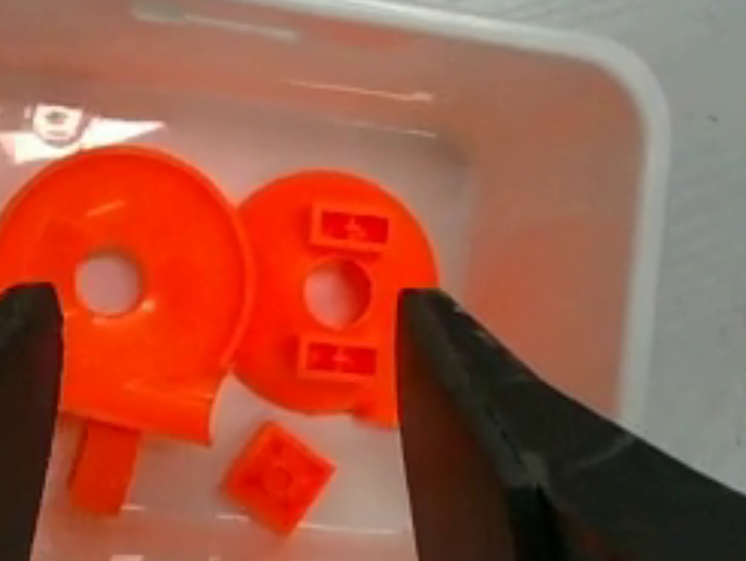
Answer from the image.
Q: Need depth of the small orange lego at (x=277, y=477) from the camera. Measure in inches. Tell me briefly.
A: Approximately 8.9 inches.
Q: Looking at the picture, what's the actual width of the small orange lego at (x=277, y=477) in inches? Tell me briefly.
A: Looks like 0.6 inches.
